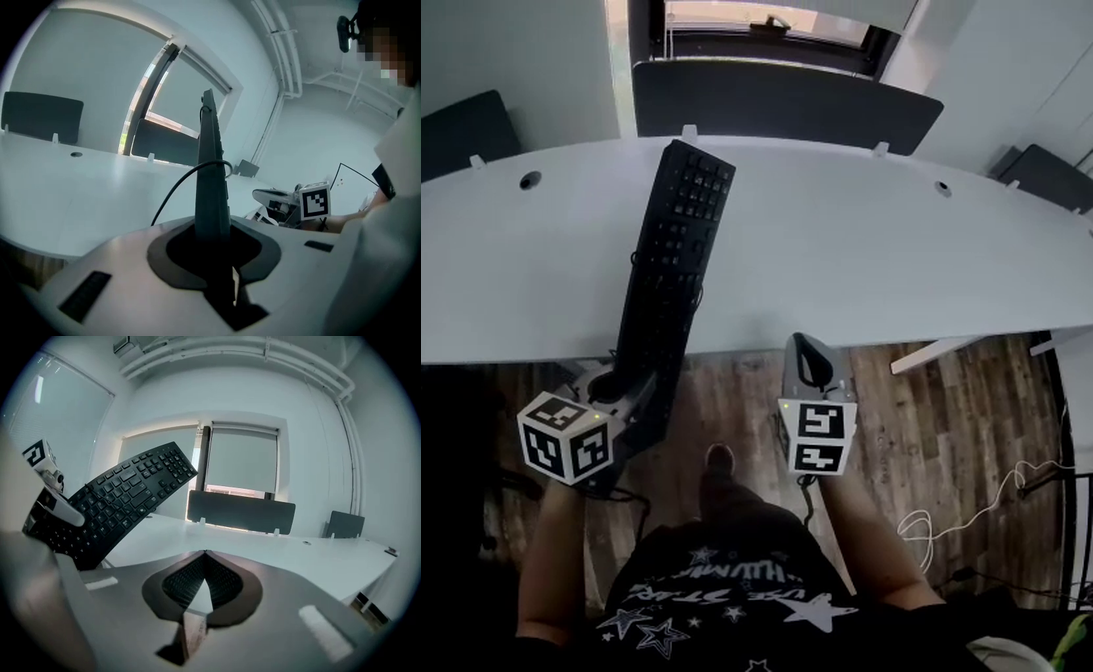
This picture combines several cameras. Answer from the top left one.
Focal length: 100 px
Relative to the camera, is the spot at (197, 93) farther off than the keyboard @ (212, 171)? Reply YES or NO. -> YES
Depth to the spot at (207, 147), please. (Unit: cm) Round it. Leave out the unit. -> 11
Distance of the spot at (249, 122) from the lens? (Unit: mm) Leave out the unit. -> 1236
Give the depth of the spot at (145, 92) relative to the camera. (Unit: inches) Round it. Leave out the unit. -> 23
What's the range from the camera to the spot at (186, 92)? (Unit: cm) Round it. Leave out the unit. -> 76
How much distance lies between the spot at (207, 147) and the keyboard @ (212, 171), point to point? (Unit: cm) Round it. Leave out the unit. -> 3
